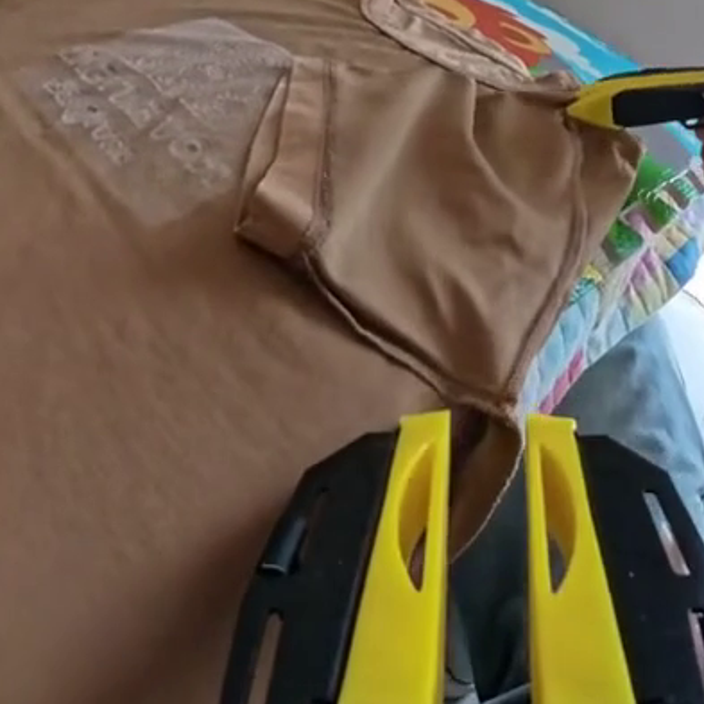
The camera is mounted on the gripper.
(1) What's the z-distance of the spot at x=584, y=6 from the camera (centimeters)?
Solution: About 138 cm.
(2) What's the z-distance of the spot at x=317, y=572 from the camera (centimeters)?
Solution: About 8 cm.
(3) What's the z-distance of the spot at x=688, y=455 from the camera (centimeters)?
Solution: About 43 cm.
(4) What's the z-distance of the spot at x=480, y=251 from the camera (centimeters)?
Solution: About 26 cm.
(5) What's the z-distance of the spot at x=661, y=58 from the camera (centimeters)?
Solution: About 128 cm.
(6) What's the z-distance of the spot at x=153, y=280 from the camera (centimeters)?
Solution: About 22 cm.
